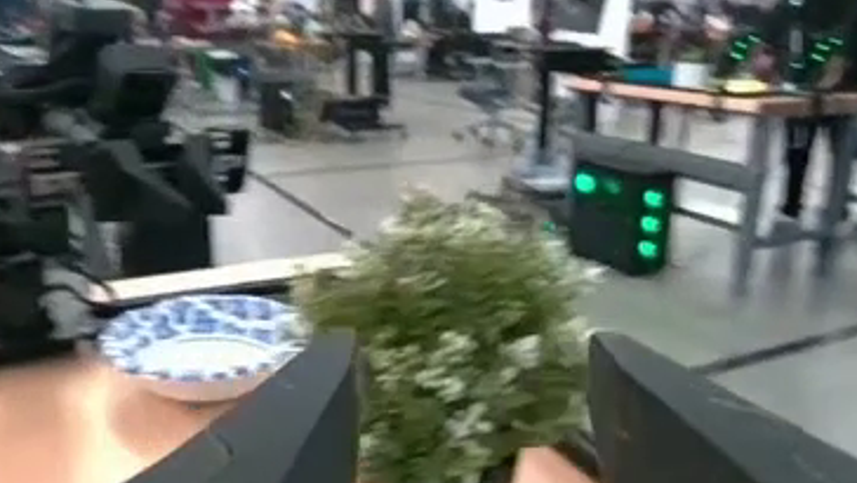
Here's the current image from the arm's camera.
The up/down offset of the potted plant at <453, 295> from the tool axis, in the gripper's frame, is 9.5 cm down.
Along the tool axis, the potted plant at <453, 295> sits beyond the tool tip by 24.3 cm.
